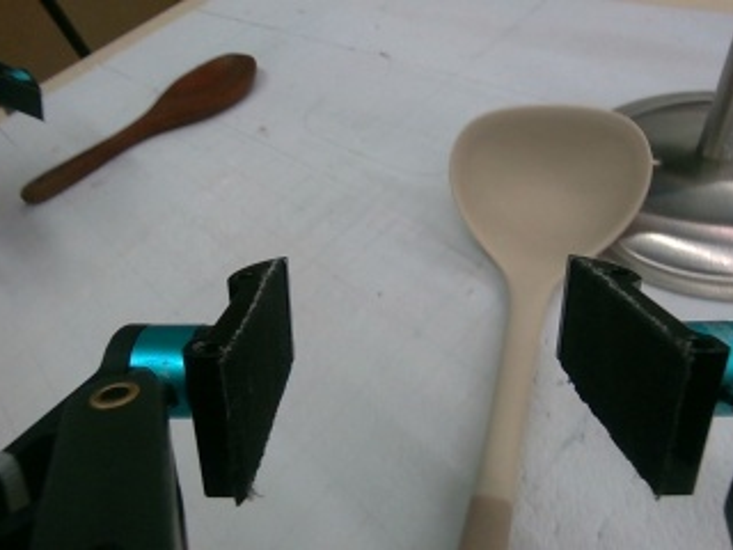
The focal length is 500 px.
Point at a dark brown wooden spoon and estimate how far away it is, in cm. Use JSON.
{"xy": [216, 85], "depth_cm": 42.6}
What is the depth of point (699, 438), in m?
0.07
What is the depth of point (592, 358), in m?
0.09
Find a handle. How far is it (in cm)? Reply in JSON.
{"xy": [495, 493], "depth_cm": 16.4}
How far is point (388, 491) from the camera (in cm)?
18.9
